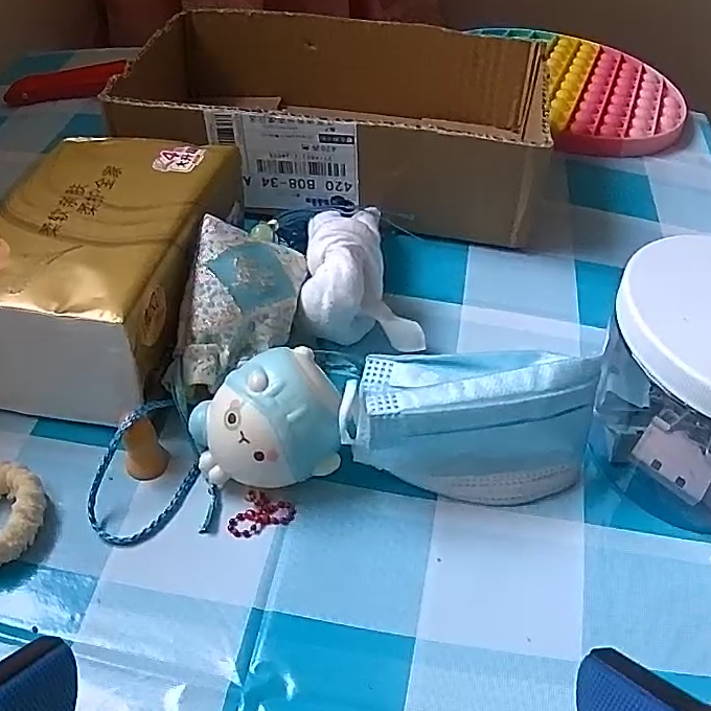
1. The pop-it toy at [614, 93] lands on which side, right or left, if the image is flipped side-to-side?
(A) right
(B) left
(B)
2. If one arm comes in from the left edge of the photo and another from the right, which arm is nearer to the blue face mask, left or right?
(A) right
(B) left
(A)
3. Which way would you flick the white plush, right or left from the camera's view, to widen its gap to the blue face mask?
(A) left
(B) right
(A)
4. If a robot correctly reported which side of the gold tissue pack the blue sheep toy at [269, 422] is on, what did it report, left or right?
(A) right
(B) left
(A)
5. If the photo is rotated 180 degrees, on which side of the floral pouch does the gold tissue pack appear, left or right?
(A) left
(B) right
(B)
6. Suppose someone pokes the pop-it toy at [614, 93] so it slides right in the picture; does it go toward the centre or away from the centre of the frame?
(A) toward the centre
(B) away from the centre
(B)
